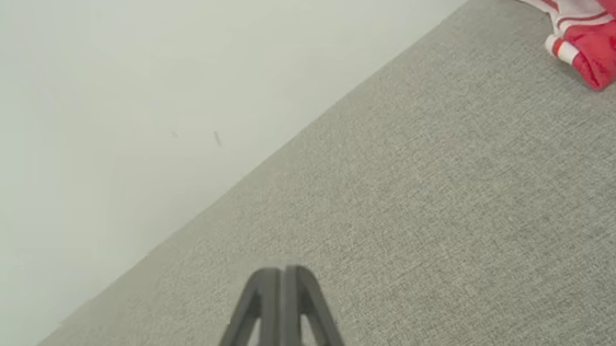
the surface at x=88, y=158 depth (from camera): 25 inches
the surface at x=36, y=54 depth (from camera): 23 inches
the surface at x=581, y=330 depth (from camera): 7 inches
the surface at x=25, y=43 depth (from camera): 23 inches
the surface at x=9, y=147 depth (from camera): 25 inches
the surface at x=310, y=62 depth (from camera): 24 inches
